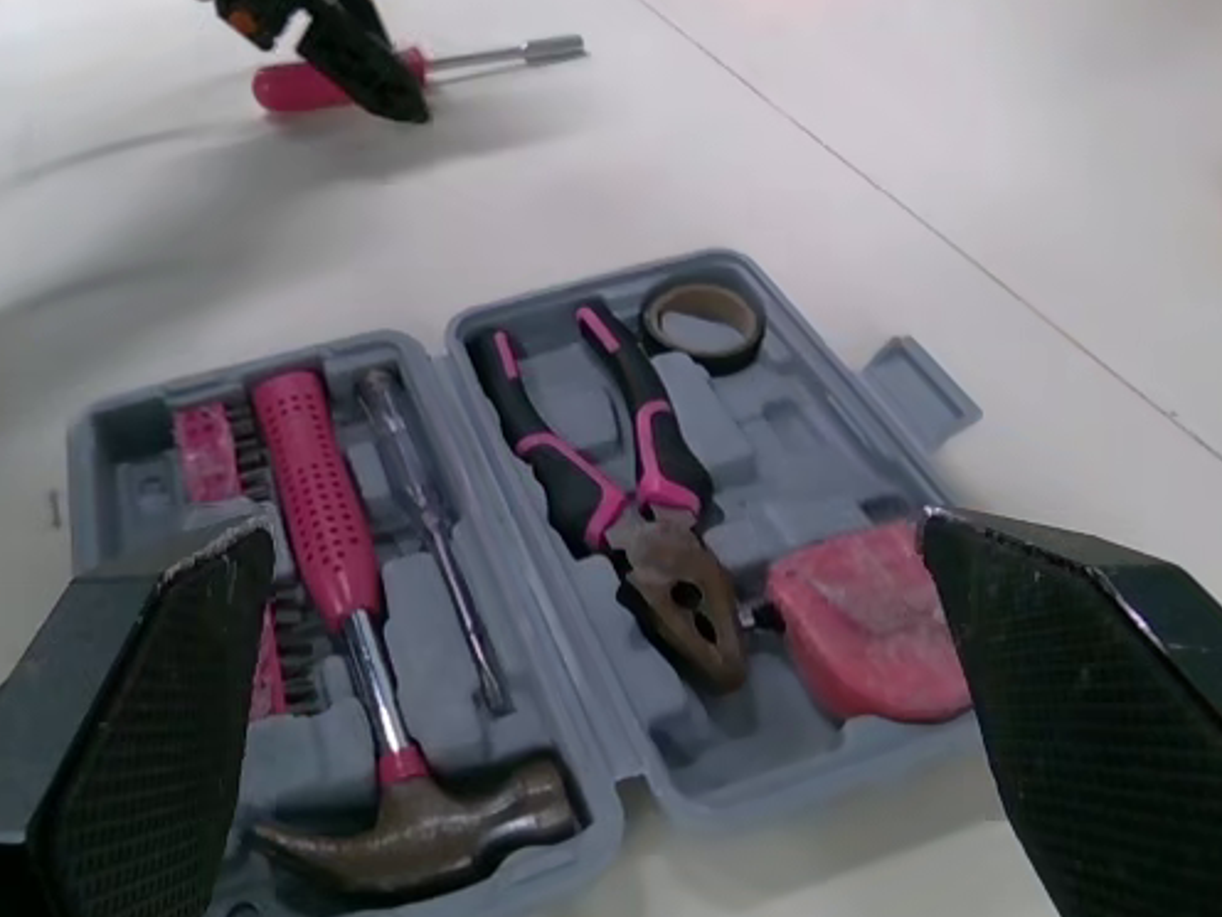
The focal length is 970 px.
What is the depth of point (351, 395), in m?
0.333
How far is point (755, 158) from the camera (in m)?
0.449
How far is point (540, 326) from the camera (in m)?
0.349
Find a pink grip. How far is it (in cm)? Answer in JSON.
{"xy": [333, 550], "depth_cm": 27.7}
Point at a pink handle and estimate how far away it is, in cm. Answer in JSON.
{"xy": [284, 85], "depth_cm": 46.9}
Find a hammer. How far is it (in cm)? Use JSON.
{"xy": [432, 841], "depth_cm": 22.0}
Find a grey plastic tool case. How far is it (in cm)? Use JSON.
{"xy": [816, 447], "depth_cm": 30.6}
